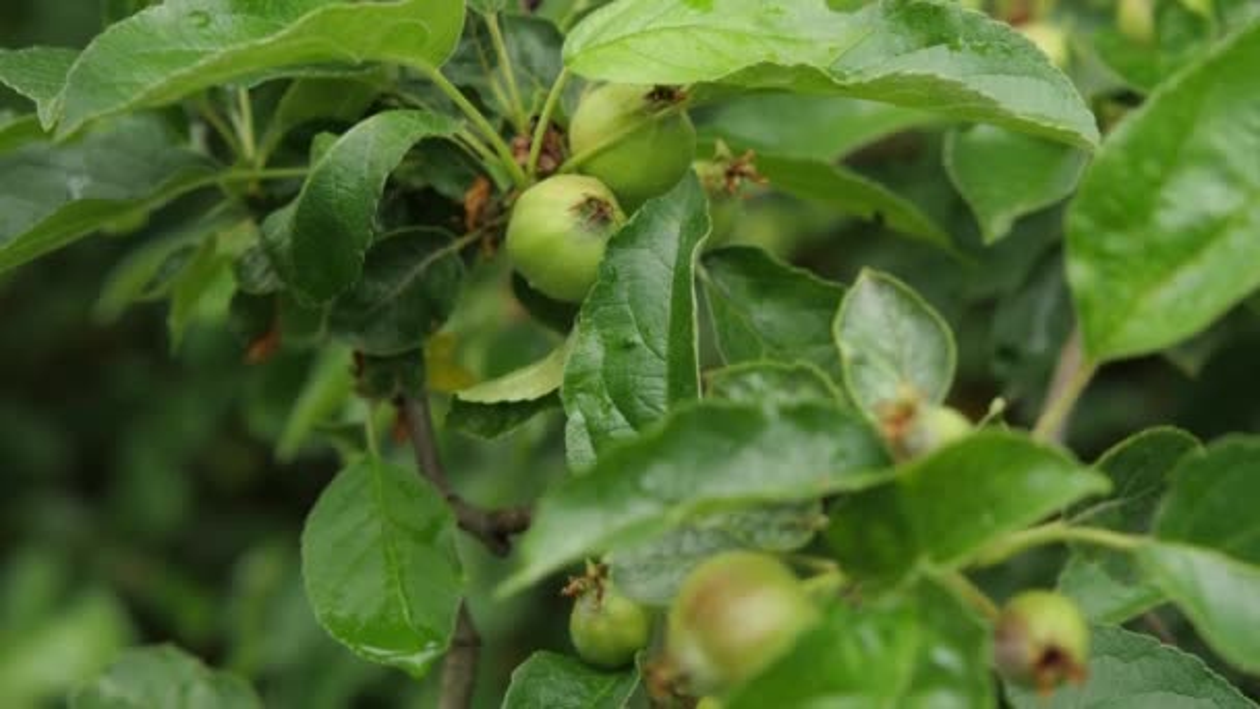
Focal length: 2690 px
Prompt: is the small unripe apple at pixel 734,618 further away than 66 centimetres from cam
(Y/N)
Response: N

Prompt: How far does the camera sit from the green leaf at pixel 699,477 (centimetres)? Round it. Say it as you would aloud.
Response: Forty-one centimetres

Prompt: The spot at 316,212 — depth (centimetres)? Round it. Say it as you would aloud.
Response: Fifty-one centimetres

